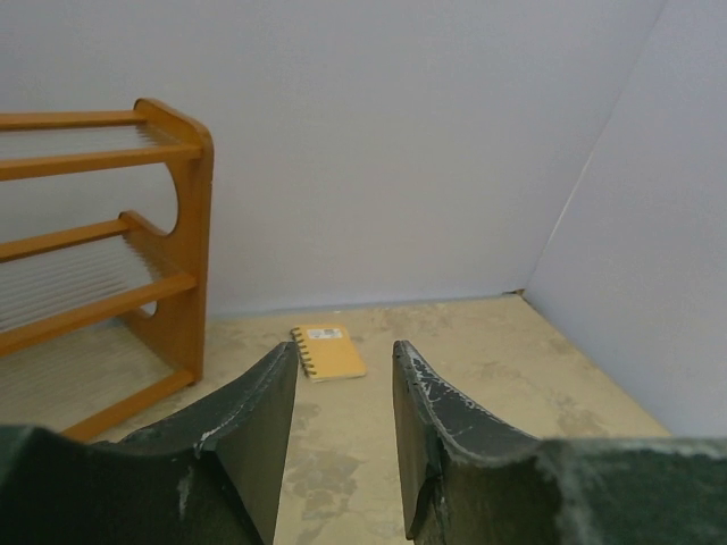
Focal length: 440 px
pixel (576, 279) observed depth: 33 inches
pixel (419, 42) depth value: 23 inches
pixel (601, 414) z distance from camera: 26 inches
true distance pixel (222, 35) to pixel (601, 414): 28 inches
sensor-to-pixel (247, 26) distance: 19 inches
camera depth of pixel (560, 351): 30 inches
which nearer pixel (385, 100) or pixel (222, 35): Pixel (222, 35)
